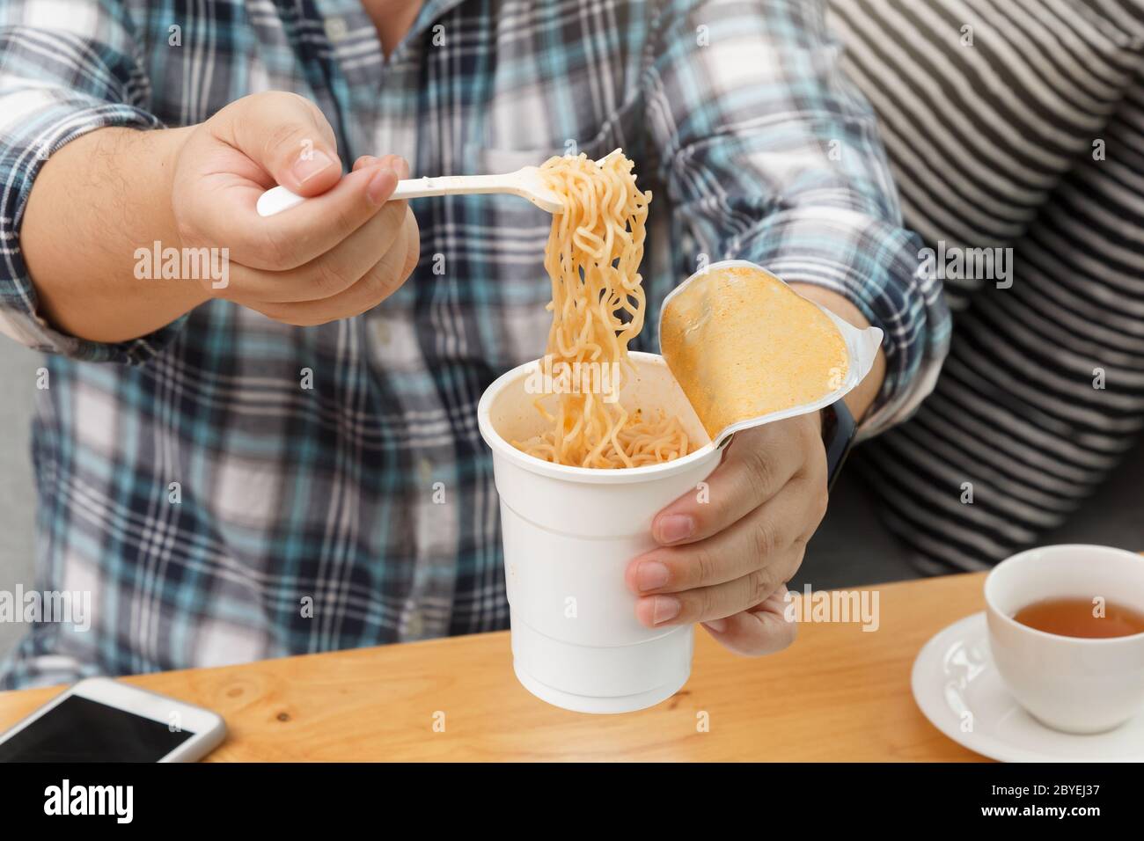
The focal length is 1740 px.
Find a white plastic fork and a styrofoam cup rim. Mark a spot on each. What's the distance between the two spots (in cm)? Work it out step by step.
White plastic fork: at (446, 186), depth ≈ 67.2 cm
Styrofoam cup rim: at (564, 469), depth ≈ 68.1 cm
Difference across the image ≈ 11.8 cm
Depth difference = 68.1 - 67.2 = 0.9 cm
Straight-line distance = sqrt(difference across the image^2 + depth difference^2) = sqrt(11.8^2 + 0.9^2) = 11.8 cm
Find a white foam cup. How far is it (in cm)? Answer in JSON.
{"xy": [587, 548], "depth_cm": 70.2}
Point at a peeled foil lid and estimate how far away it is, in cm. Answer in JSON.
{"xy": [758, 349], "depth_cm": 70.7}
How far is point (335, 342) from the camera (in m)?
1.025
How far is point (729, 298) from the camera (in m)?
0.726
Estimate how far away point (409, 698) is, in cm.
85.6
